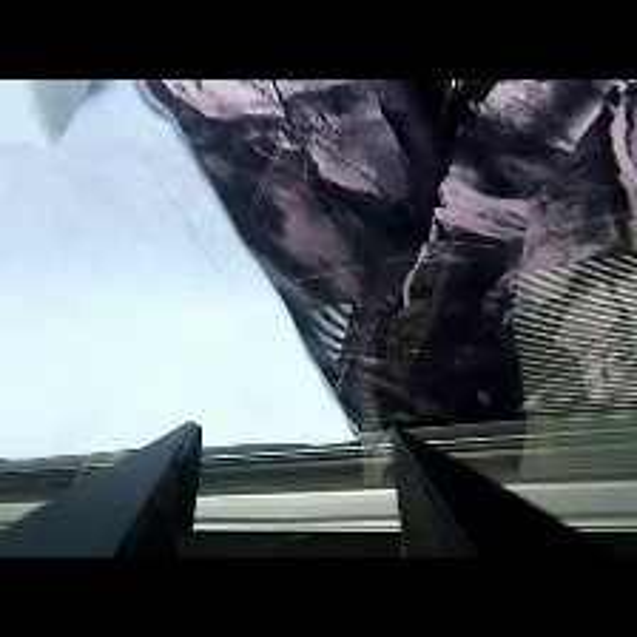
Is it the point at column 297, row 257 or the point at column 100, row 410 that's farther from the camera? point at column 100, row 410
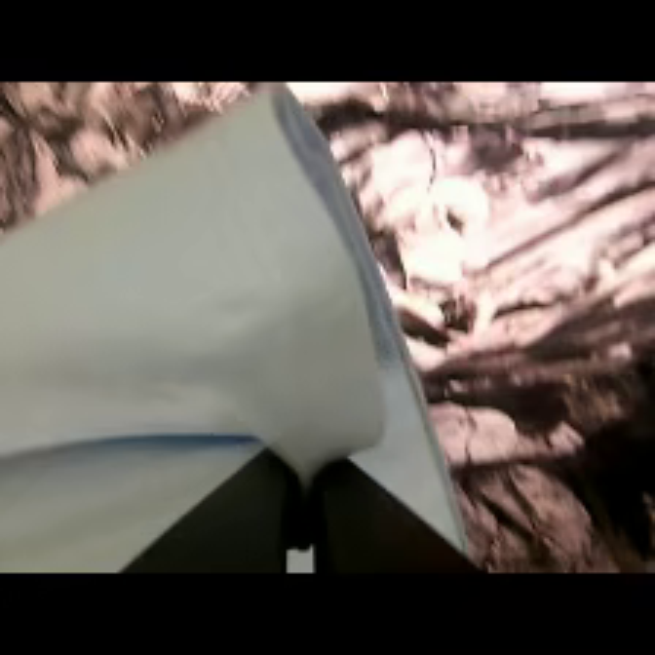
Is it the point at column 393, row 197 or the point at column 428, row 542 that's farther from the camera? point at column 393, row 197
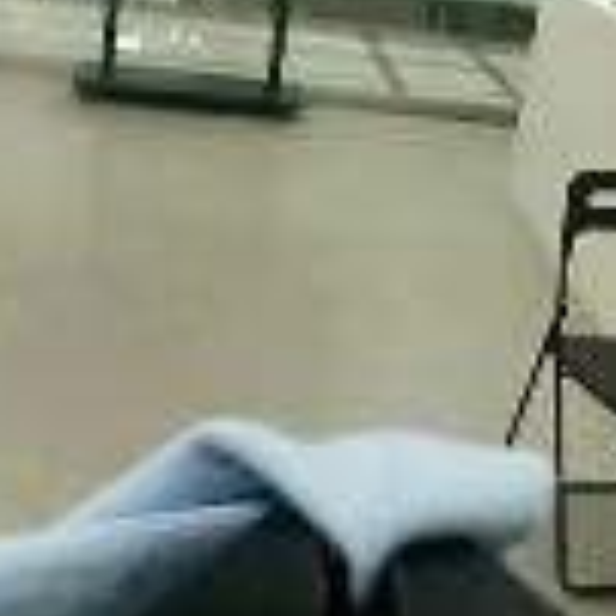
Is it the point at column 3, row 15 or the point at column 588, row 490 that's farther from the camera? point at column 3, row 15
